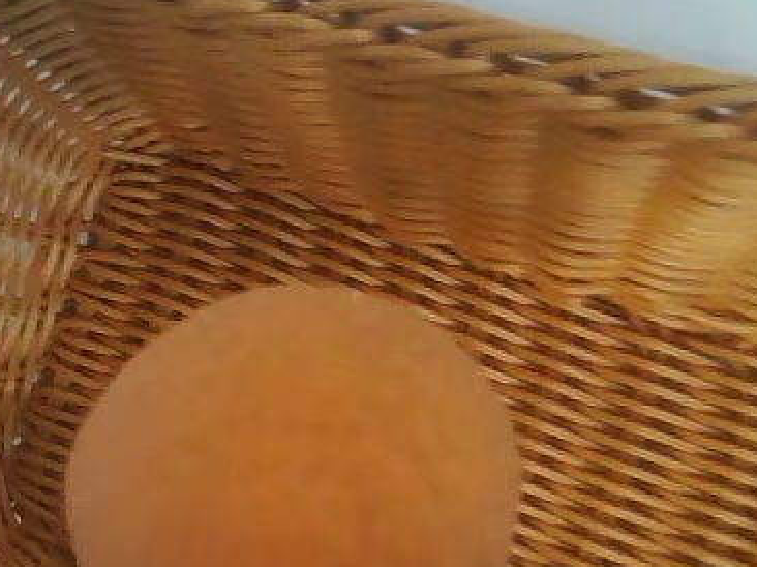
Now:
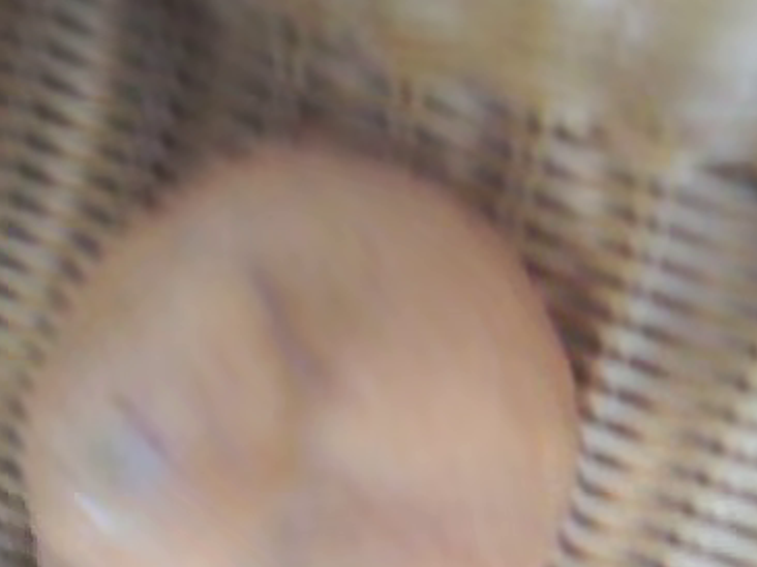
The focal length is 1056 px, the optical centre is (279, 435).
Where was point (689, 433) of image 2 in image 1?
[591, 455]
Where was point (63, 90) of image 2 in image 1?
[206, 250]
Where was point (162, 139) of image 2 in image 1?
[266, 280]
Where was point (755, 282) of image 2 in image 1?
[626, 363]
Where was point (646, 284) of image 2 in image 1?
[561, 365]
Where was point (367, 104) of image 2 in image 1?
[392, 259]
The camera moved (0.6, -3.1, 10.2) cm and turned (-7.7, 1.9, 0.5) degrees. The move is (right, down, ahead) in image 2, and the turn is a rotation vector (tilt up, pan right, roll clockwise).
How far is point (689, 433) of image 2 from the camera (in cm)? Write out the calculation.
In image 1: (591, 455)
Lens distortion: small
With the camera's turn undone = (591, 455) rotated by (7.7, -1.9, -0.5) degrees = (555, 310)
Parallax in x = 555 - 689 = -134 px
Pixels from centre = 555 - 279 = 276 px
Depth = (focal length * move right - pixels from centre * move ahead) / parallax = (1056 * 0.6 - 276 * 10.2) / (-134) = (633.6 - 2815.2) / (-134) = -2181.6 / (-134) = 16.3 cm
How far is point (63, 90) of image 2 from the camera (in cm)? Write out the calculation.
In image 1: (206, 250)
Lens distortion: small
With the camera's turn undone = (206, 250) rotated by (7.7, -1.9, -0.5) degrees = (165, 99)
Parallax in x = 165 - 63 = 102 px
Pixels from centre = 165 - 279 = -114 px
Depth = (focal length * move right - pixels from centre * move ahead) / parallax = (1056 * 0.6 - (-114) * 10.2) / 102 = (633.6 - (-1162.8)) / 102 = 1796.4 / 102 = 17.6 cm
